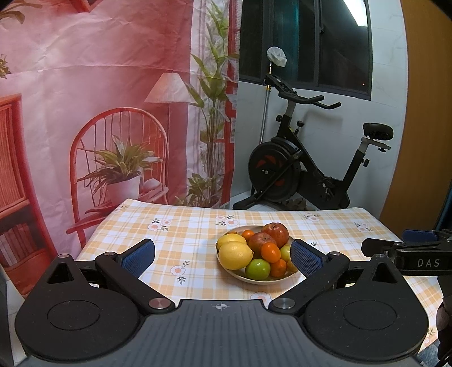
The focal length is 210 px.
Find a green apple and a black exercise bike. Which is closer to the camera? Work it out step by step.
Green apple: pixel (257, 269), depth ~ 37.4 cm
Black exercise bike: pixel (305, 166), depth ~ 139.0 cm
Depths: 37.4 < 139.0
Closer: green apple
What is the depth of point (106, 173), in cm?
62.1
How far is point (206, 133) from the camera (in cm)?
99.2
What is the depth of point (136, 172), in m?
0.722
